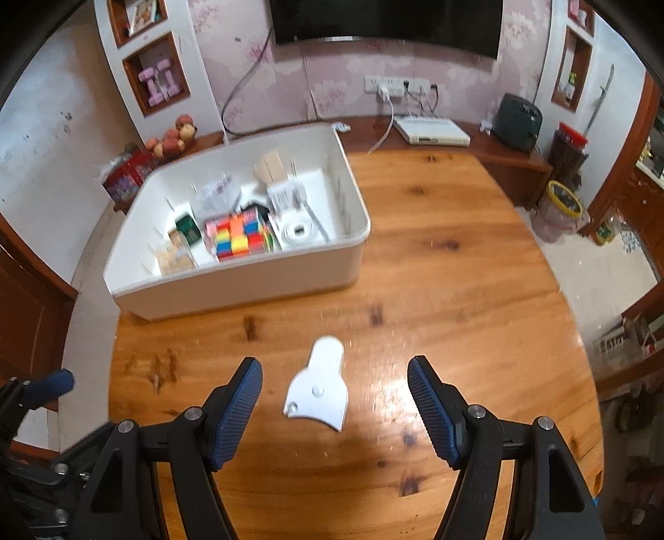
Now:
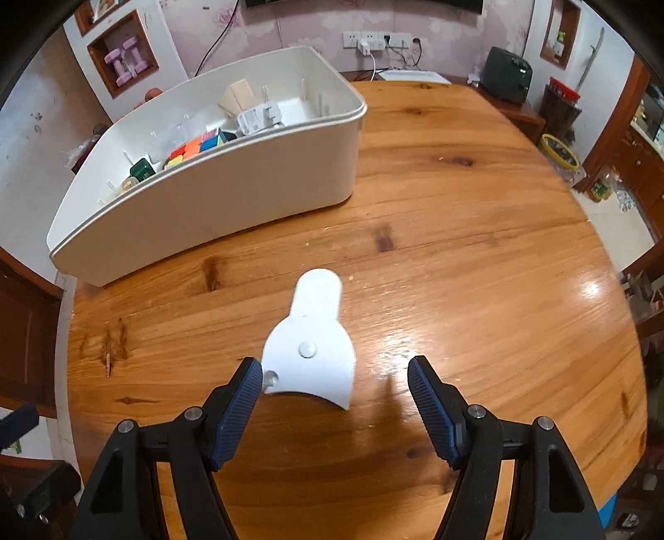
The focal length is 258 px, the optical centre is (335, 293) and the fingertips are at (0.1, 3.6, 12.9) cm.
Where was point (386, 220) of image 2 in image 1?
[381, 300]
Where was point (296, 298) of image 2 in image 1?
[312, 355]
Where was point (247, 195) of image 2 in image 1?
[281, 281]
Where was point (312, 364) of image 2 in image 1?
[320, 400]
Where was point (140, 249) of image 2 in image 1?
[192, 303]
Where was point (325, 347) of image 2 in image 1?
[329, 390]
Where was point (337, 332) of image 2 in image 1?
[338, 381]
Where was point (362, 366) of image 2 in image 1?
[353, 404]
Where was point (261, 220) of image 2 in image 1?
[289, 294]
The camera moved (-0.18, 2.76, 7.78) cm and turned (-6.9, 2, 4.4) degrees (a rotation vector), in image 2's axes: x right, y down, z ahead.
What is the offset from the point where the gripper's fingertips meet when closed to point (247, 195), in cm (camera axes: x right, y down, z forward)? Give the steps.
In image 1: (281, 281)
Lens distortion: too large to triangulate
Depth by eye ≈ 15.5 cm
Right of the camera ≈ -5.9 cm
Down from the camera ≈ -6.5 cm
Offset = (right, down, depth) − fingertips = (-5.9, -6.5, 15.5) − (0.1, 3.6, 12.9) = (-6.0, -10.1, 2.6) cm
Is that point where the fingertips would close? no
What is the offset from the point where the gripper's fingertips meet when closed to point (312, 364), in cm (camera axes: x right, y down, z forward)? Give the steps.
In image 1: (320, 400)
Lens distortion: small
With the camera's turn undone = (320, 400) rotated by (6.9, -2, -4.4) degrees = (319, 366)
Disparity in x = 319 − 312 = 7 px, too small to triangulate
Depth by eye ≈ 13.5 cm
Right of the camera = (x − centre x) × depth ÷ focal length = (312 − 335) × 13.5 ÷ 258 = -1.2 cm
Down from the camera = (y − centre y) × depth ÷ focal length = (364 − 293) × 13.5 ÷ 258 = 3.7 cm
Offset = (right, down, depth) − fingertips = (-1.2, 3.7, 13.5) − (0.1, 3.6, 12.9) = (-1.3, 0.1, 0.6) cm
Is that point where the fingertips would close? maybe
